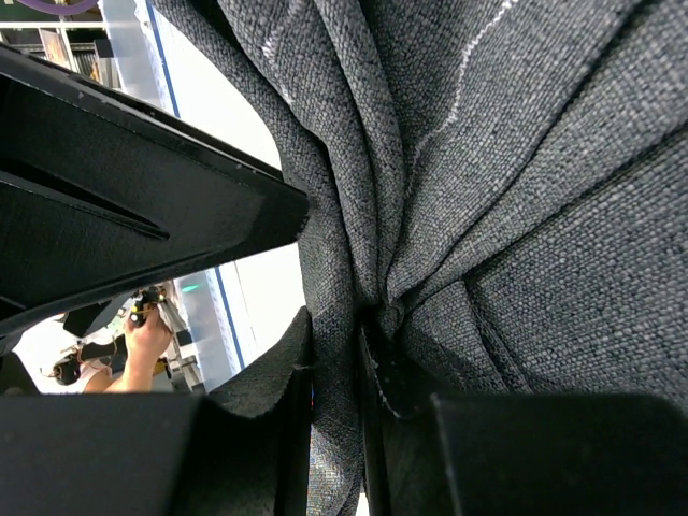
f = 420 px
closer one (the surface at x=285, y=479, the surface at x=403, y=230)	surface at x=285, y=479
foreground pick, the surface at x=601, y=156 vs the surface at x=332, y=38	surface at x=601, y=156
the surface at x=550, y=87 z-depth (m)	0.073
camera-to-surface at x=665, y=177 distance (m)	0.064
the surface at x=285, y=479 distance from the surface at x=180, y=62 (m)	0.344
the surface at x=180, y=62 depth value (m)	0.327
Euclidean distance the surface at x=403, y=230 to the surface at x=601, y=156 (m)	0.055
